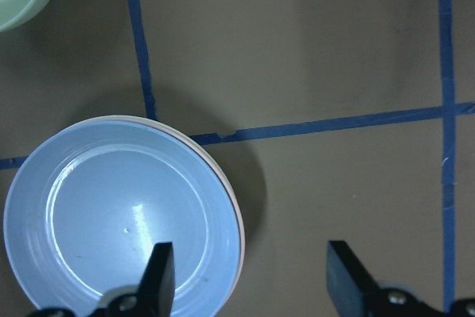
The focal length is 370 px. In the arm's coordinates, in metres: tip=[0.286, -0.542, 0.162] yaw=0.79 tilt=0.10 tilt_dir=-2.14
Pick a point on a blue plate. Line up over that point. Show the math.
Blue plate: at (114, 185)
Going straight down, the gripper lands at: (253, 166)
Error right in the image ~ -0.124 m
Error up in the image ~ -0.016 m
Image right, in the arm's axes = (cos(yaw), sin(yaw)) = (cos(0.79), sin(0.79)) = (0.704, 0.710)
Image up, in the arm's axes = (-sin(yaw), cos(yaw)) = (-0.710, 0.704)
Move = error right * image right + error up * image up = -0.124 * (0.704, 0.710) + (-0.016) * (-0.710, 0.704) = (-0.076, -0.099) m
New position = tip + move = (0.286, -0.542) + (-0.076, -0.099) = (0.210, -0.641) m
Distance to move = sqrt((-0.076)**2 + (-0.099)**2) = 0.125 m
Lined up to begin with (within 0.02 m)? 0.125 >= 0.02, so no
